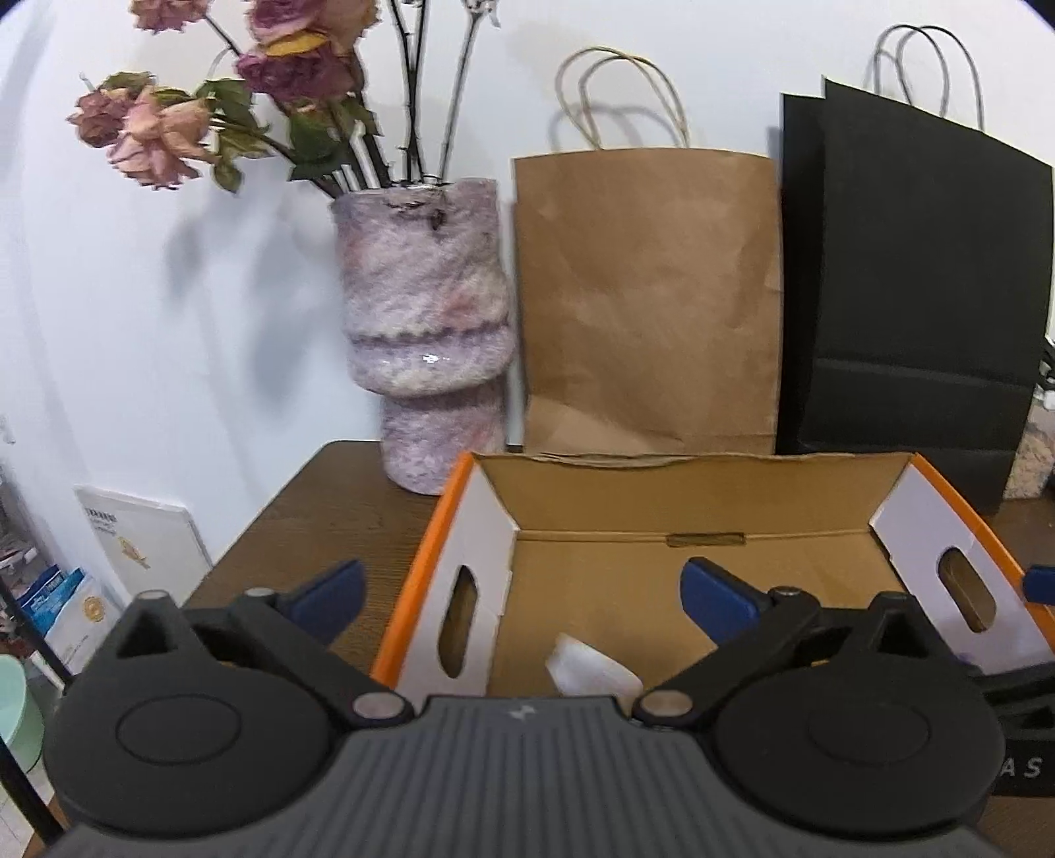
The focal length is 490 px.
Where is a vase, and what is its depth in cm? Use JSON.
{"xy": [422, 278], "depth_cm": 29.8}
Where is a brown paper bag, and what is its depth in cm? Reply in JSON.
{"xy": [650, 254], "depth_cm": 32.5}
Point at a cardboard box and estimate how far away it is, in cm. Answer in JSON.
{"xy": [580, 549], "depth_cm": 32.3}
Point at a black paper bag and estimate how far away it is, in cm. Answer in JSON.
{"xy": [917, 224], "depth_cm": 23.3}
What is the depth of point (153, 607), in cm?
7.3
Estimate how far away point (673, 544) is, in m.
0.318
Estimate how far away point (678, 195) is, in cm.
30.5
